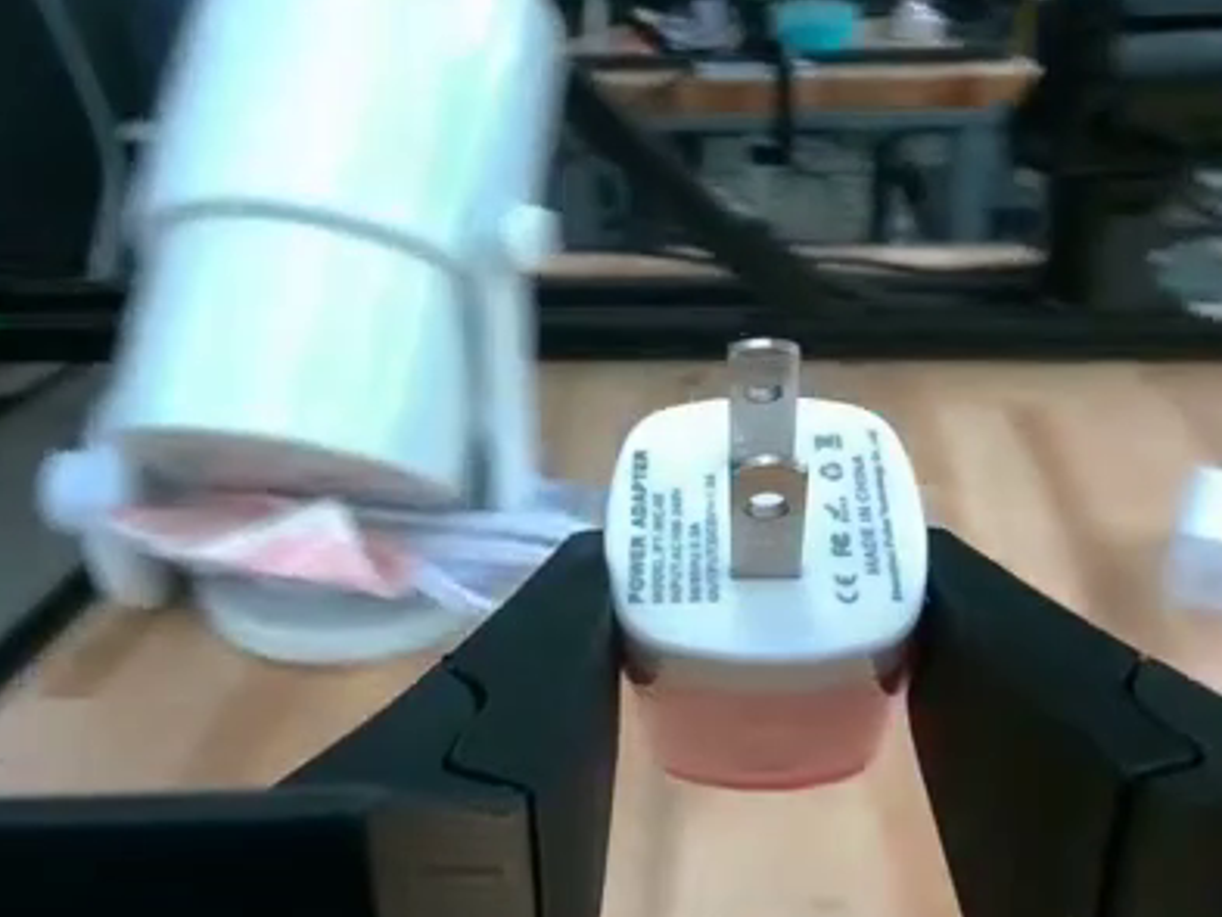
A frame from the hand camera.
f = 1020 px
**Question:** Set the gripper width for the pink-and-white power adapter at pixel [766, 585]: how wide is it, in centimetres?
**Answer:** 2.9 centimeters

